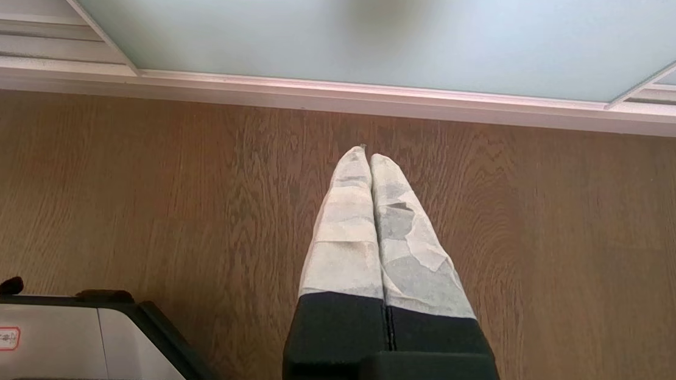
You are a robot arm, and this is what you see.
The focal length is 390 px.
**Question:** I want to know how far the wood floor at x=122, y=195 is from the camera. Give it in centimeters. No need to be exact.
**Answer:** roughly 71 centimeters

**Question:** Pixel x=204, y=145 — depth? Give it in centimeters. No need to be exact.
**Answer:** roughly 73 centimeters

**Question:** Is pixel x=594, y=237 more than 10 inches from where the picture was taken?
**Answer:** yep

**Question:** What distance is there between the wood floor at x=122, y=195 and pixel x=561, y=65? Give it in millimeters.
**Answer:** roughly 763 millimeters

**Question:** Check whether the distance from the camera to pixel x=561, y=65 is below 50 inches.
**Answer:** yep

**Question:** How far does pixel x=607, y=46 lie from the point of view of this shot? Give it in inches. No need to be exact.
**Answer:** roughly 21 inches

